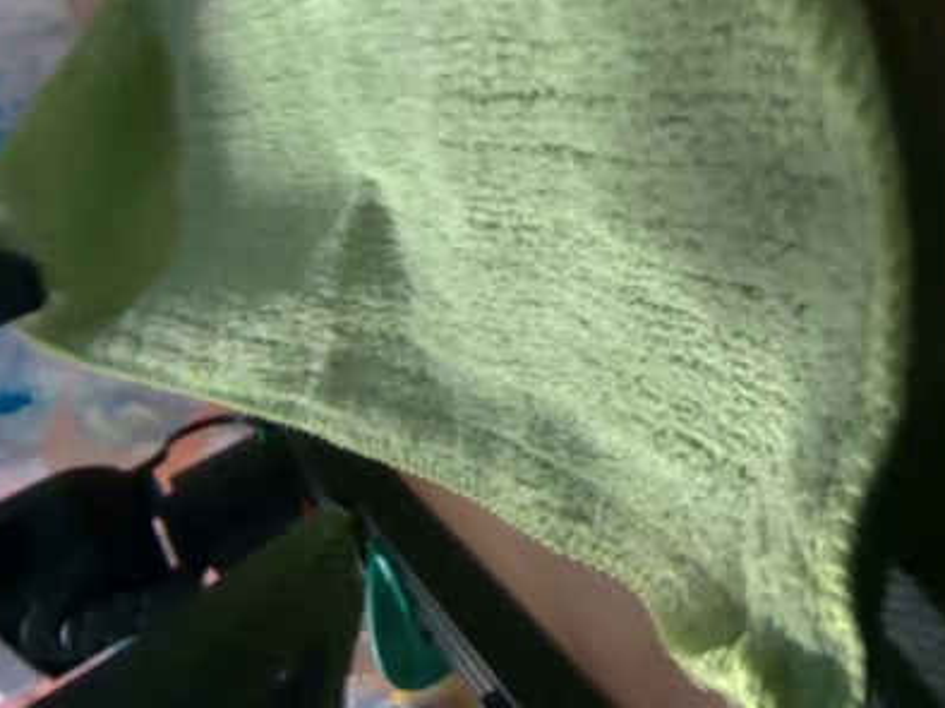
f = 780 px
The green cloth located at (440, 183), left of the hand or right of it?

Left, as far as I can tell.

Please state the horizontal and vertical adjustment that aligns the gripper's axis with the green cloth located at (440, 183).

In the gripper's frame, pointing the fingers straight at the green cloth located at (440, 183) calls for a shift of 0.027 m left and 0.026 m up.

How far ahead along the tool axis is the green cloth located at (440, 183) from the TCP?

The green cloth located at (440, 183) is 0.067 m ahead.

